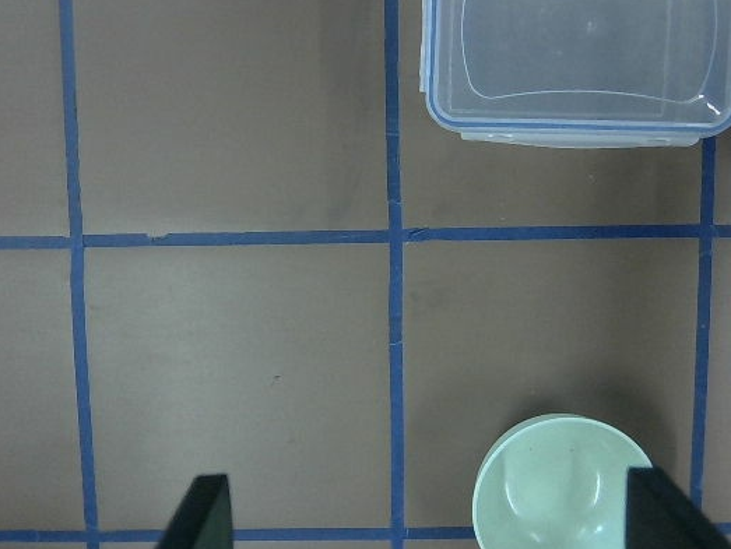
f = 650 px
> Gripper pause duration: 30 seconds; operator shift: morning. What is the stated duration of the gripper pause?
The stated gripper pause duration is 30 seconds.
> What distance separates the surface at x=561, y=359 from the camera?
50.4 cm
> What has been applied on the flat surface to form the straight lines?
Blue tape
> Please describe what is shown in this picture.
The picture shows a brownish-grey surface marked with a grid of blue tape, with a clear plastic container at the upper right, a pale green bowl at the lower right and dark gripper fingers at the bottom edge.
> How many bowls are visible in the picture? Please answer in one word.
One
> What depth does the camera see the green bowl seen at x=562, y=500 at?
50.8 cm
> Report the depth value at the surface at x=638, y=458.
45.5 cm
